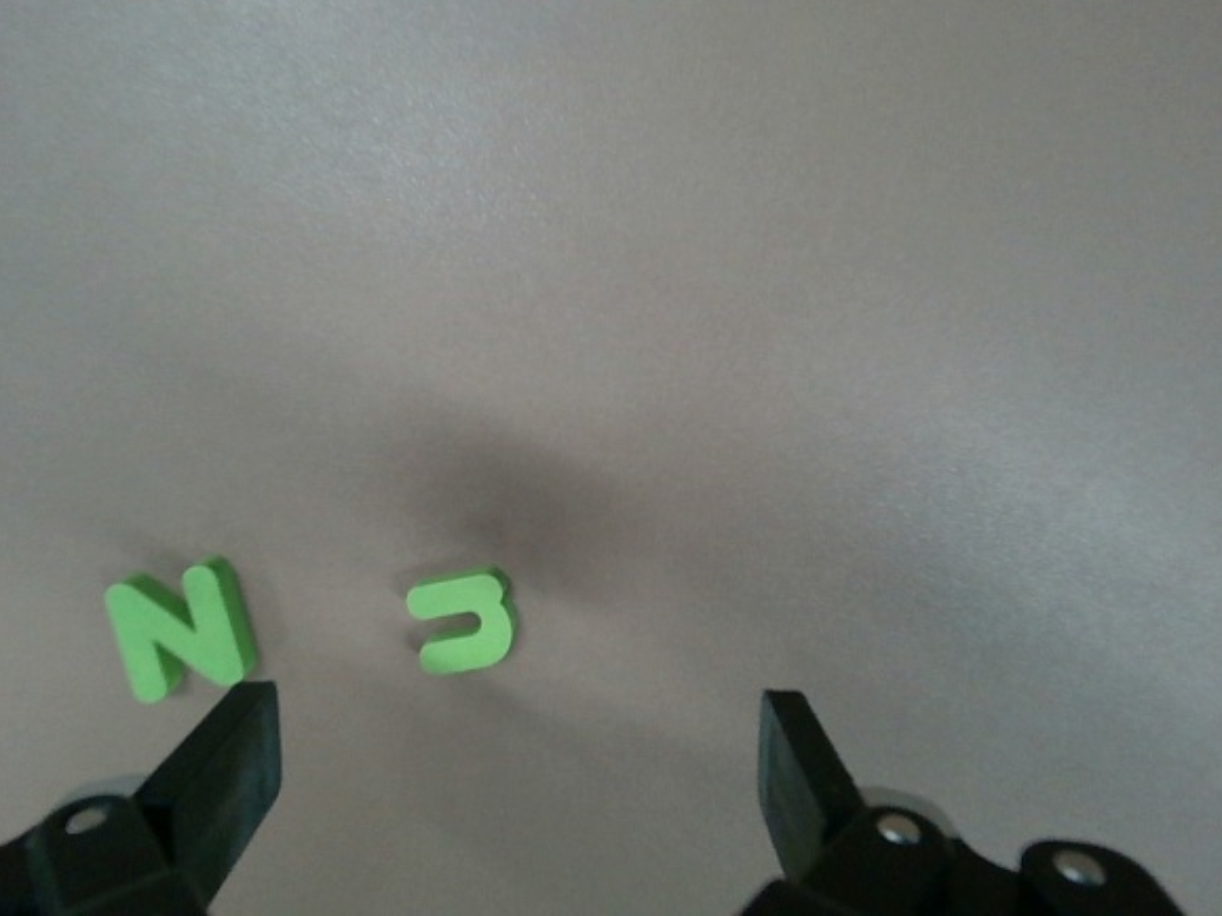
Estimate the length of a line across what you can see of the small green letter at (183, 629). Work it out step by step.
Physical size ≈ 3.2 cm
Edge pixels: (119, 646), (246, 614)
Apparent size = √((246 - 119)² + (646 - 614)²) = 131 px
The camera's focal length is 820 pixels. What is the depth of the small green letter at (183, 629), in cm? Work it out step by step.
Depth = focal length · physical size / apparent size = 820 · 3.2 / 131 = 20.0 cm
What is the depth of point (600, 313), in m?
0.199
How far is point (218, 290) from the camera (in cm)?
19.9
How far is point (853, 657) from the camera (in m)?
0.209
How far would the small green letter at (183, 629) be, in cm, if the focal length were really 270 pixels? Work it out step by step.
Depth = focal length · physical size / apparent size = 270 · 3.2 / 131 = 6.6 cm
